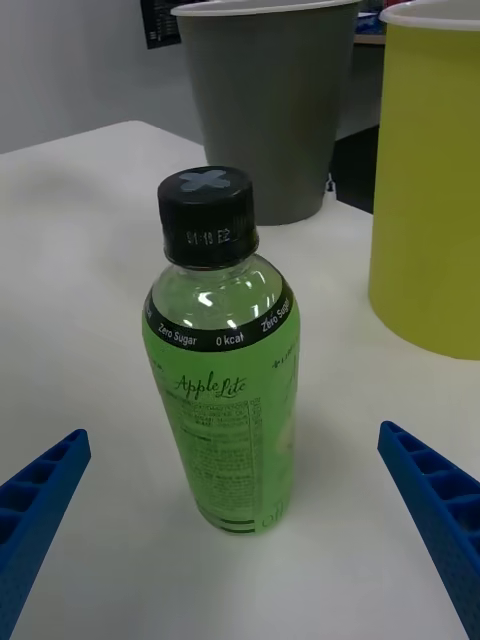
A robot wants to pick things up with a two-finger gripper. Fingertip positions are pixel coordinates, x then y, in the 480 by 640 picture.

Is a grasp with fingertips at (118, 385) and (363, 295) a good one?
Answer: No

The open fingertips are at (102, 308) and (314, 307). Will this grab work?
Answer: No

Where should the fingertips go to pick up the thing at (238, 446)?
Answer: [[119, 269], [305, 285]]

